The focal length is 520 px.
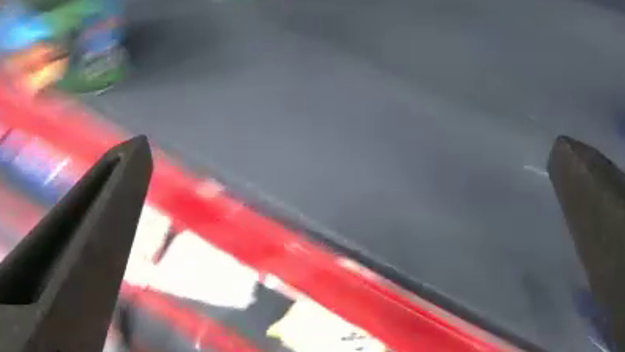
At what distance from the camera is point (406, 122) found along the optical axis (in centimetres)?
33.9

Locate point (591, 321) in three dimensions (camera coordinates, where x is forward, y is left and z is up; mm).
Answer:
(270, -144, -75)

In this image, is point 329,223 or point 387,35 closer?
point 329,223

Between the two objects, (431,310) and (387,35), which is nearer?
(431,310)

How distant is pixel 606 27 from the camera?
40.4 cm

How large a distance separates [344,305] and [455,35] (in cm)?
22.4

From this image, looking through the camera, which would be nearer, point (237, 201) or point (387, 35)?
point (237, 201)

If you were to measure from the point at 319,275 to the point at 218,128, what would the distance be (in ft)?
0.37

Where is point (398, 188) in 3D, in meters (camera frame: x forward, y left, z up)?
(0.310, -0.051, -0.008)

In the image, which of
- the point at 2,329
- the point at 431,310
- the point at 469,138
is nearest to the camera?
the point at 2,329

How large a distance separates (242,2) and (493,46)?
193 millimetres

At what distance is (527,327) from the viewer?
26.6 centimetres

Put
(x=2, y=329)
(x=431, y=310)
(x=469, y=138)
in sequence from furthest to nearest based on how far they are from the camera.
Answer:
(x=469, y=138) > (x=431, y=310) > (x=2, y=329)

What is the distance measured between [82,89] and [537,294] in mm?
302

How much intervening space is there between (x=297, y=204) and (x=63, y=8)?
165mm

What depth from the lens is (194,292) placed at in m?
0.69

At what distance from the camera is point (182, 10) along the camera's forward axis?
0.39 meters

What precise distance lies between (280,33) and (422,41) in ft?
0.35

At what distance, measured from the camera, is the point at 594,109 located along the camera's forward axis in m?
0.35

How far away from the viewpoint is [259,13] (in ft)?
1.29

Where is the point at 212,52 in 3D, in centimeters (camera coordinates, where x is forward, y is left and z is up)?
(36.7, 7.1, 8.8)

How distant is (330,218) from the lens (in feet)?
0.97

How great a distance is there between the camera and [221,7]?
0.40 metres
